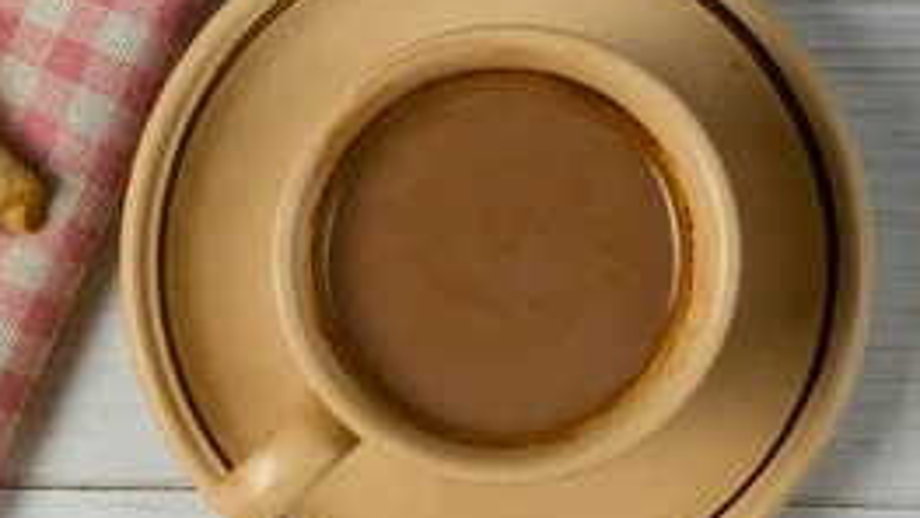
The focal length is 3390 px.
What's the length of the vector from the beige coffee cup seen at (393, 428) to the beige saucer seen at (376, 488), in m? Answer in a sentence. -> Between the beige coffee cup seen at (393, 428) and the beige saucer seen at (376, 488), the distance is 0.050 metres.
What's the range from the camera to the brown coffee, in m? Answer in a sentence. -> The brown coffee is at a depth of 0.651 metres.
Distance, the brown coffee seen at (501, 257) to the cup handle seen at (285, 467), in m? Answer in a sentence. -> Measured in 3D, the distance from the brown coffee seen at (501, 257) to the cup handle seen at (285, 467) is 0.064 metres.
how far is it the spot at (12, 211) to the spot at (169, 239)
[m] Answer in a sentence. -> distance from the spot at (12, 211) to the spot at (169, 239) is roughly 0.039 metres
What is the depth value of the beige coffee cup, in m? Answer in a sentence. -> The beige coffee cup appears at a camera distance of 0.630 metres.
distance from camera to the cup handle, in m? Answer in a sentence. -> The cup handle lies at roughly 0.623 metres from the camera.
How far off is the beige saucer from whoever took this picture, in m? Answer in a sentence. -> The beige saucer lies at roughly 0.679 metres from the camera.
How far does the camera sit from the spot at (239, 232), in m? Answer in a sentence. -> Measured from the camera, the spot at (239, 232) is 0.680 metres away.
